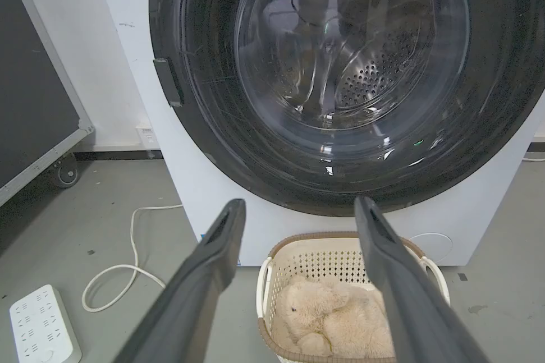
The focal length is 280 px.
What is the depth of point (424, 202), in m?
0.506
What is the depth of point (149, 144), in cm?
107.8
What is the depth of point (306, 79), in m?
0.421
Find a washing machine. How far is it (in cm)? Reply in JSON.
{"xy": [328, 99], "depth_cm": 43.9}
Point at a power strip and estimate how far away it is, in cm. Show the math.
Location: (46, 343)
Endpoints: (16, 349), (71, 328)
Span in the image = √((71 − 16)² + (349 − 328)²) = 59 px
True span ≈ 11.2 cm
Depth = focal length × true span / span in the image = 280 × 11.2 / 59 = 53.2 cm
